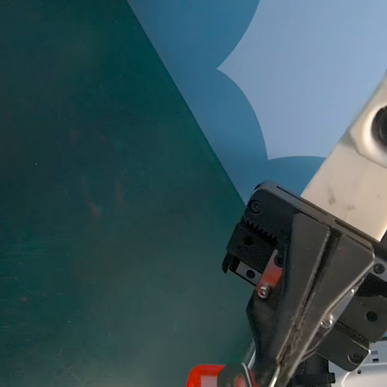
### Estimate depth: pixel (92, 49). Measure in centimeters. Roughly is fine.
56 cm.

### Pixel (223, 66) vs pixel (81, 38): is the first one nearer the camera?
Nope.

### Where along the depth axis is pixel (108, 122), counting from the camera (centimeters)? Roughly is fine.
51 cm.

